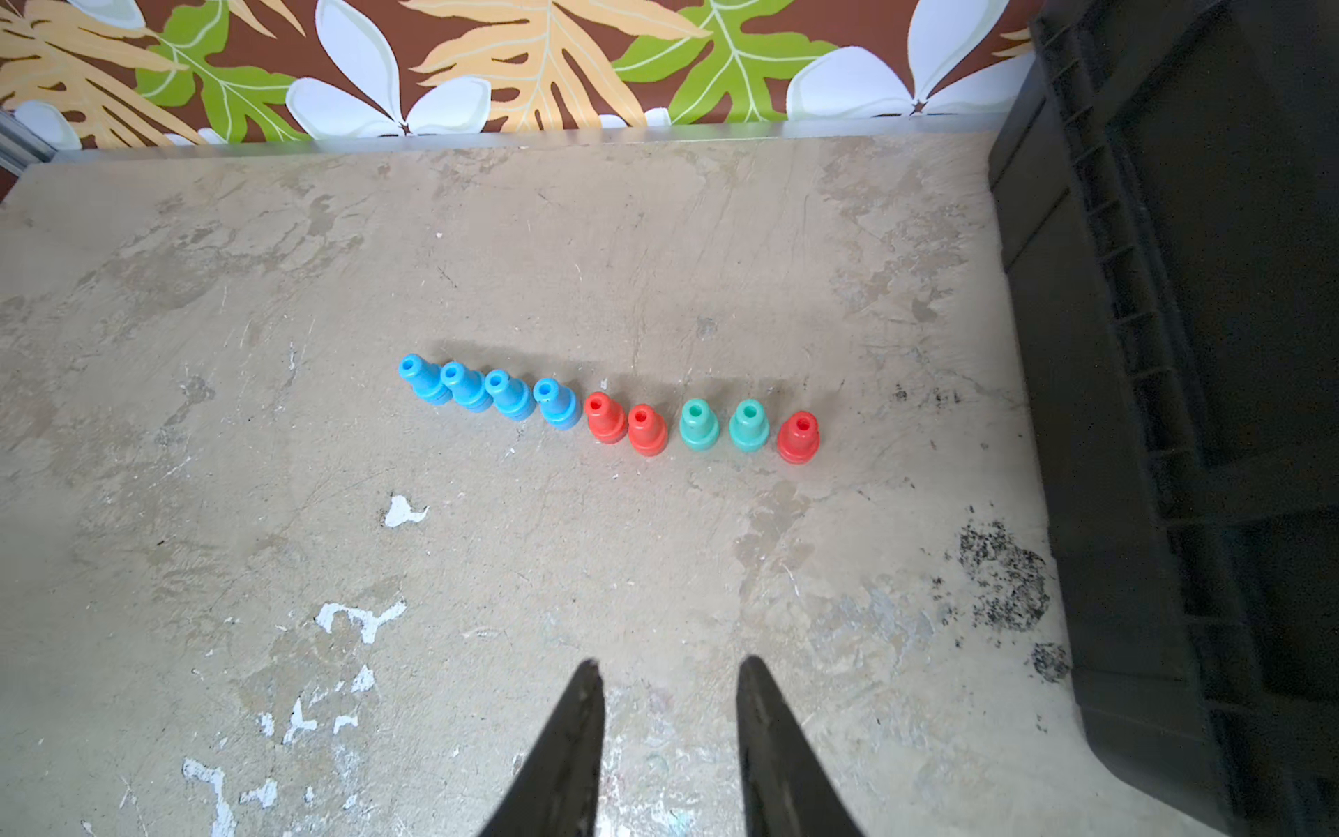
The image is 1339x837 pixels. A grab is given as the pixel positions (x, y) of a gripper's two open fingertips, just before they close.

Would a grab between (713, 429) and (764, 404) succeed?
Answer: No

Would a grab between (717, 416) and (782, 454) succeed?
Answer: No

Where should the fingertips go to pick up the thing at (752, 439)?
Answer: [[736, 483], [762, 390]]

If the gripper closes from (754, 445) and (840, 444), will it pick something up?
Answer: No

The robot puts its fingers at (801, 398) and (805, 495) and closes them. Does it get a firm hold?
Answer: Yes

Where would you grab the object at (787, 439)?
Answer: [[773, 480], [822, 416]]

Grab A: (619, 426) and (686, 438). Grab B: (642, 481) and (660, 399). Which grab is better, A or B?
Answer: B

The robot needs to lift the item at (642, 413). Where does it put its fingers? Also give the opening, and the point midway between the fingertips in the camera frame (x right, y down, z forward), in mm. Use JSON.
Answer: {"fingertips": [[647, 396], [653, 483]], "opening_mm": 58, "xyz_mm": [-11, 14, 317]}

